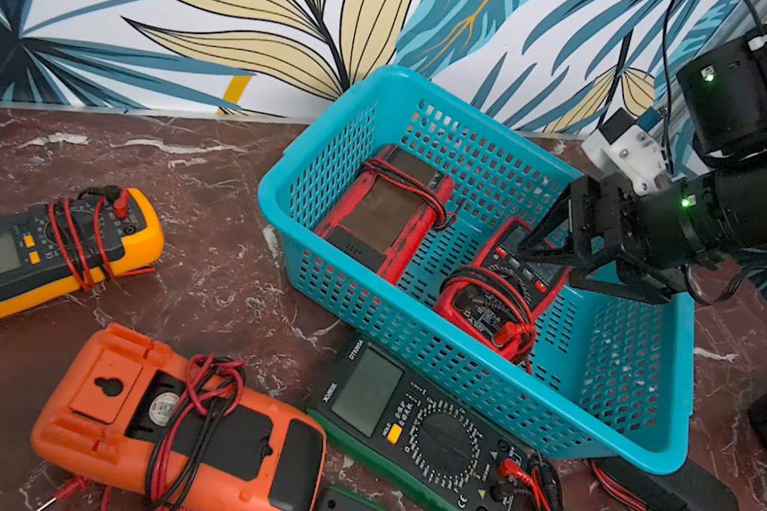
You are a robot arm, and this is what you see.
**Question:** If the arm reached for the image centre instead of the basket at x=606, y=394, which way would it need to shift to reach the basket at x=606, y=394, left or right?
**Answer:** Right

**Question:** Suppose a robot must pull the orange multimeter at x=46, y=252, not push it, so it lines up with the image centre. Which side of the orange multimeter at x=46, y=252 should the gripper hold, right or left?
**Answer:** Right

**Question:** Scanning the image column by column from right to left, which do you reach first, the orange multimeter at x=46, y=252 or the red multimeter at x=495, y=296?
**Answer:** The red multimeter

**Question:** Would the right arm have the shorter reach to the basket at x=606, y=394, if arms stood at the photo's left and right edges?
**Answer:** Yes

